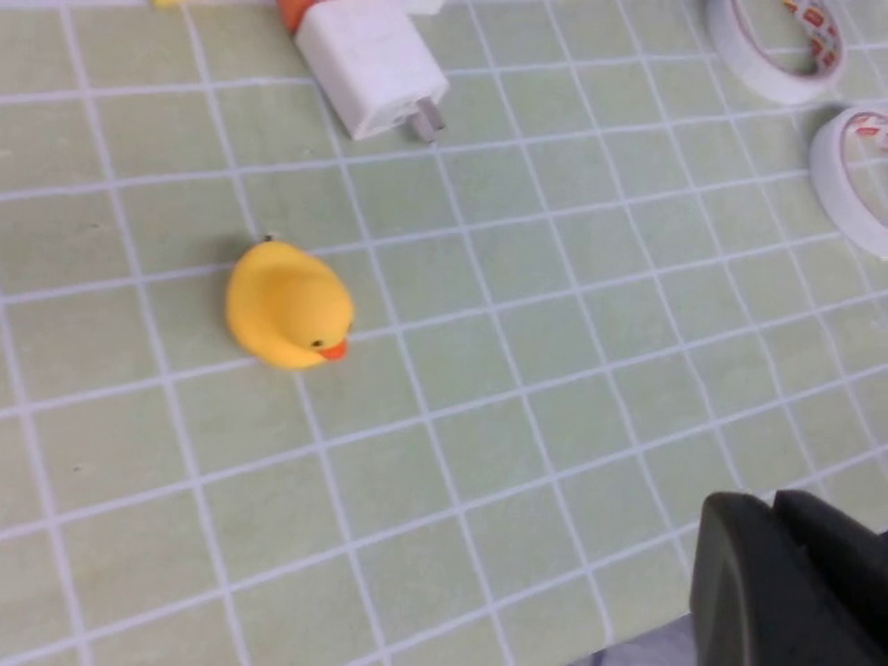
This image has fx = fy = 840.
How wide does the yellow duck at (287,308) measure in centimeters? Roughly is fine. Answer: 5 cm
